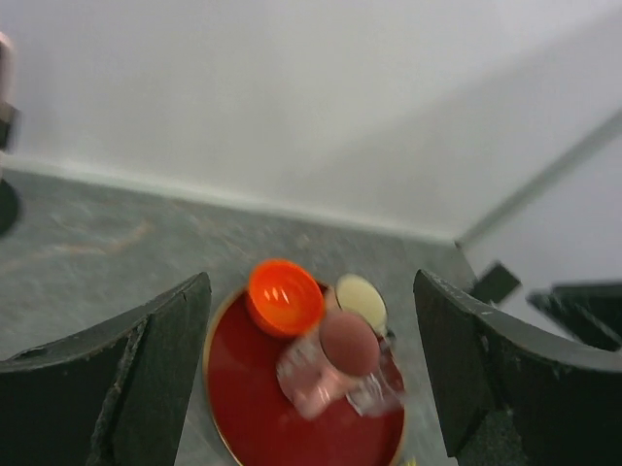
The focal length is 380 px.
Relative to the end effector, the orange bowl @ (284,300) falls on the left.
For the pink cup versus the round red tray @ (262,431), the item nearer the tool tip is the pink cup.
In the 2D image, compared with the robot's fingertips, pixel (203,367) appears lower.
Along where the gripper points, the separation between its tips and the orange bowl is 0.193 metres.
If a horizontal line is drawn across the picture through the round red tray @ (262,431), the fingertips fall above it.
